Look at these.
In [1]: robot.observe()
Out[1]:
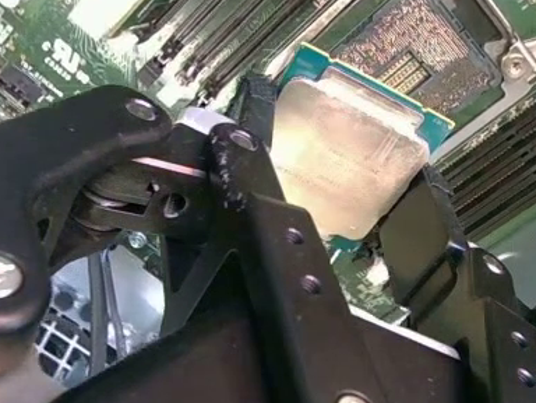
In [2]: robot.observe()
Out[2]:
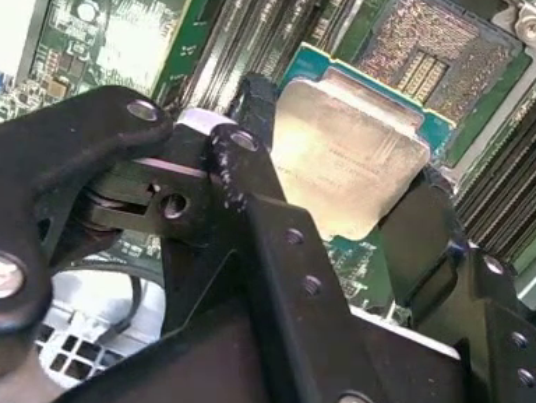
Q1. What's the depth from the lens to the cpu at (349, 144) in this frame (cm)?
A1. 14.0

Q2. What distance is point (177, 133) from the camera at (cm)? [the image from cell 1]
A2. 11.4

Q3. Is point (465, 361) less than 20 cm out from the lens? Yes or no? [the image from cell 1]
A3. yes

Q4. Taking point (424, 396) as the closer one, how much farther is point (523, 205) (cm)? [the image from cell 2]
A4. 14.6

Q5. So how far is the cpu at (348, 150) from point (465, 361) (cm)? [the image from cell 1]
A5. 6.5

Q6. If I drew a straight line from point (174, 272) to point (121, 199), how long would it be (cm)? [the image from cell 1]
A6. 1.7

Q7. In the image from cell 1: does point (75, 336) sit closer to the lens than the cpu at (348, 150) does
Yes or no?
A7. no

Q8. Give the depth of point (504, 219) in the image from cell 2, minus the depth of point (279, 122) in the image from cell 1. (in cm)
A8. 9.2

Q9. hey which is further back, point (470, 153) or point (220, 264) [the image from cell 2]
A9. point (470, 153)

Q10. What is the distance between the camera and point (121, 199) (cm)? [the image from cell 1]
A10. 10.3

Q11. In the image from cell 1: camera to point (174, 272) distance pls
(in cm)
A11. 10.7

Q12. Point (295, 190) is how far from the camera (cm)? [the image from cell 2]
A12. 14.9

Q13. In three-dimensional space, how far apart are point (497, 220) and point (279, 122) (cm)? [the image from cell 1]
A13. 14.0

